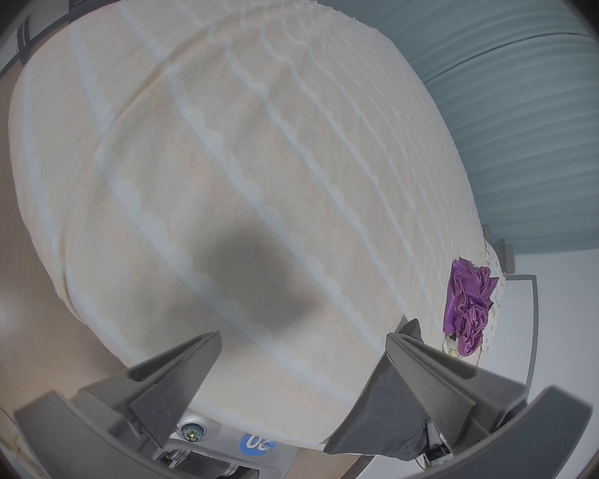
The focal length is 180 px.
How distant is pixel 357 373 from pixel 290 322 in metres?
0.122

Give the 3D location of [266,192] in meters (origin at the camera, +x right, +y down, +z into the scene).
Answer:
(-0.027, -0.039, 0.148)

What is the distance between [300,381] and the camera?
0.140 m

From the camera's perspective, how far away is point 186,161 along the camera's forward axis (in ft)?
0.379

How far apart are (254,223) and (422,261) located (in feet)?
0.991

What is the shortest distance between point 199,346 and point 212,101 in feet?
0.606

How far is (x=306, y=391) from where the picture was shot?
0.464 feet

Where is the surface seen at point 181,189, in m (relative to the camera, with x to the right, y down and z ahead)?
(-0.084, -0.036, 0.113)

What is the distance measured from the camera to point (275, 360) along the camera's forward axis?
0.433 ft

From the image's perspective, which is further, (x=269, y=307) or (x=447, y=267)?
(x=447, y=267)

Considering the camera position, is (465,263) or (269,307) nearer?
(269,307)

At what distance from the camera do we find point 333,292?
17.1 centimetres

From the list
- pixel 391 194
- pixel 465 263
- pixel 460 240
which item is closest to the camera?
pixel 391 194

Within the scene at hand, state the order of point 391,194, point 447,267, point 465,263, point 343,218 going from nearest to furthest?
point 343,218, point 391,194, point 447,267, point 465,263

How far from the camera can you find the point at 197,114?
0.120 m

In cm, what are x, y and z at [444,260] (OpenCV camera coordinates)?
(35.6, 4.7, 36.4)

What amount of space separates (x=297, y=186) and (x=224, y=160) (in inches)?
2.69

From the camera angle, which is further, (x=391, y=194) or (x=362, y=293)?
(x=391, y=194)

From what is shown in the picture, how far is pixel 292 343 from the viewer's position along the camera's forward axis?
14.3 centimetres

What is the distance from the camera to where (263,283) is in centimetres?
13.7

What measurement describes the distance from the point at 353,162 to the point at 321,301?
0.169 meters

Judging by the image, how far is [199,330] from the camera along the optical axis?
10.7 centimetres

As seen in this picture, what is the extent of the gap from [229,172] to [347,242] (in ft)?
0.436
